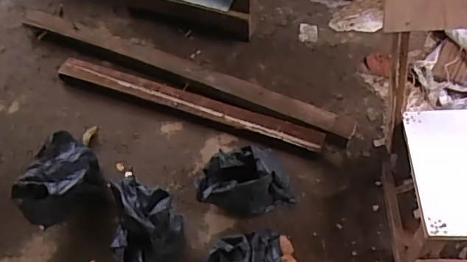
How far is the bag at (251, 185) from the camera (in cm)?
103.1
